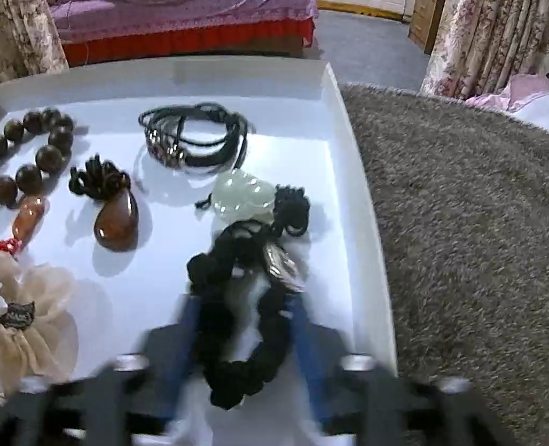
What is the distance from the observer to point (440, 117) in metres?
0.253

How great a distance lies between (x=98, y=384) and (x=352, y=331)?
0.347ft

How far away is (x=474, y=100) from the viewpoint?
1017mm

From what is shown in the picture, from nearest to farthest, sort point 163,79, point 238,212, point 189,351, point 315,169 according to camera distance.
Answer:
1. point 189,351
2. point 238,212
3. point 315,169
4. point 163,79

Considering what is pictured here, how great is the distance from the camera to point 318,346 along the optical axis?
0.288 ft

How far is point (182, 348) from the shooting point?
8.4 cm

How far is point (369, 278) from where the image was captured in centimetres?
13.0

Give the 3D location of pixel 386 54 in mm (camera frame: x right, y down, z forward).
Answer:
(871, -1246, 2136)

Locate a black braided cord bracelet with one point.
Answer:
(246, 324)

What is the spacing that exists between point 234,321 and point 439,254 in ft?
0.381

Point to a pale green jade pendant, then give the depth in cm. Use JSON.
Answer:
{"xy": [246, 193], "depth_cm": 17.0}

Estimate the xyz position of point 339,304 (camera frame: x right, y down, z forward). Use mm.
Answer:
(30, 37, 145)

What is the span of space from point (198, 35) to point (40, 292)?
79.95 inches

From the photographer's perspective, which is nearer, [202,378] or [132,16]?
[202,378]

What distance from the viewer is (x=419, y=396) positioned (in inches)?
2.77

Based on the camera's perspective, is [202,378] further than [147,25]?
No

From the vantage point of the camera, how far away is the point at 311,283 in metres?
0.152

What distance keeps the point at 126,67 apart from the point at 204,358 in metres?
0.219

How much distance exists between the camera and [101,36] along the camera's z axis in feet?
5.420
